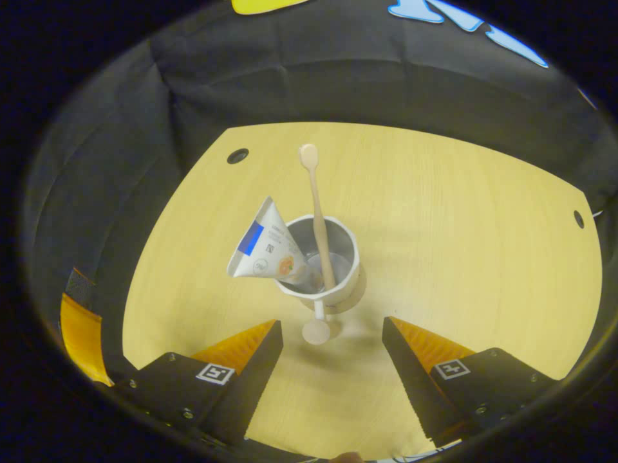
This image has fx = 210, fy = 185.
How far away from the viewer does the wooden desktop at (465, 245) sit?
235 millimeters
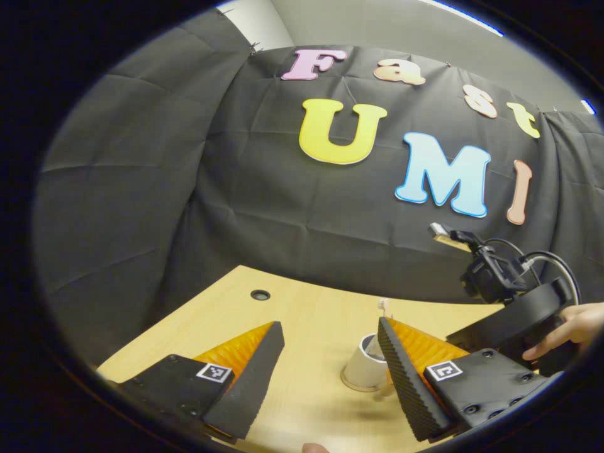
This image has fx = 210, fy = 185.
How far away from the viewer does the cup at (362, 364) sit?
260 millimeters
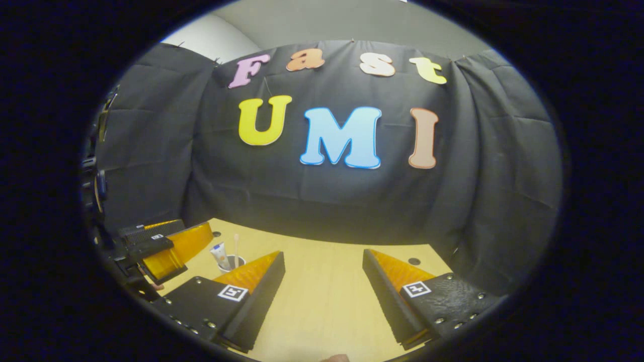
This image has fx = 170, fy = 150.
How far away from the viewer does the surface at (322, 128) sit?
740 millimeters
